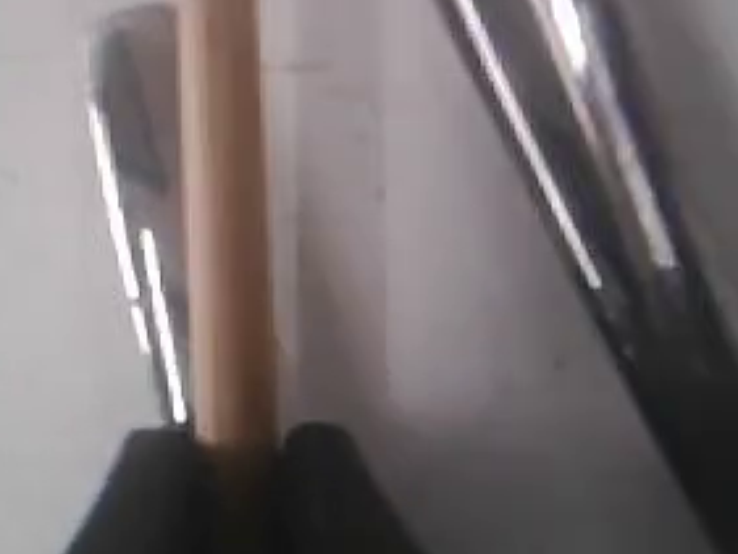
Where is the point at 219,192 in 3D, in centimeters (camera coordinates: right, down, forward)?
(-1.5, -0.8, 12.8)

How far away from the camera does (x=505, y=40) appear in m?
0.125

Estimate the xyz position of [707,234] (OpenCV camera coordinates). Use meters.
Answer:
(0.031, -0.004, 0.124)

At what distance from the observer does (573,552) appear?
0.125 meters

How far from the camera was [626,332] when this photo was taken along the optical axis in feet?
0.406

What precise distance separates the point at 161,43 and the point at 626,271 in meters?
0.052

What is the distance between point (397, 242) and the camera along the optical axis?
0.419 ft

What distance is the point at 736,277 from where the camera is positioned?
0.124m

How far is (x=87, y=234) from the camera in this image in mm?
134

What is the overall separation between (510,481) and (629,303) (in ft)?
0.066

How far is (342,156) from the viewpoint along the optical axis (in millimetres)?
129

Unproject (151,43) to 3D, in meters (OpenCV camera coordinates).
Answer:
(-0.023, -0.024, 0.133)

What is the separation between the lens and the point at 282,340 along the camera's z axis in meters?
0.130

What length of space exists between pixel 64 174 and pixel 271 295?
27 mm

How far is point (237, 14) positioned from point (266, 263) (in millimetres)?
26

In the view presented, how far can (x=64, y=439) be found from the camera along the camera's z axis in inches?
5.26

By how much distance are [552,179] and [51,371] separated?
0.055 meters

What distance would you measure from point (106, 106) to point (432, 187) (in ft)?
0.116
